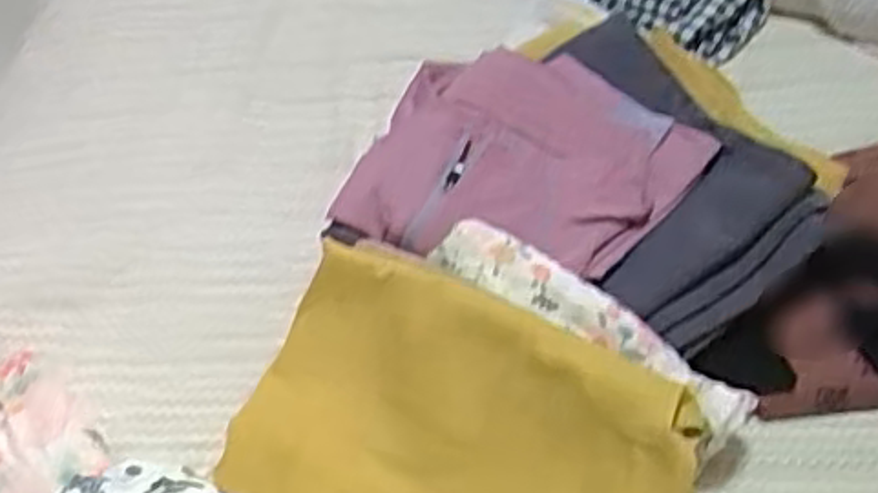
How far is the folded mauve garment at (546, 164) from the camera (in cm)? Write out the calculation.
Endpoints: (400, 97), (646, 234)
True span ≈ 19.8 cm
Span in pixels = √((646 - 400)² + (234 - 97)²) = 282 px
Focal length ≈ 1030 px
Distance = focal length · true span / span in pixels = 1030 · 19.8 / 282 = 72.3 cm
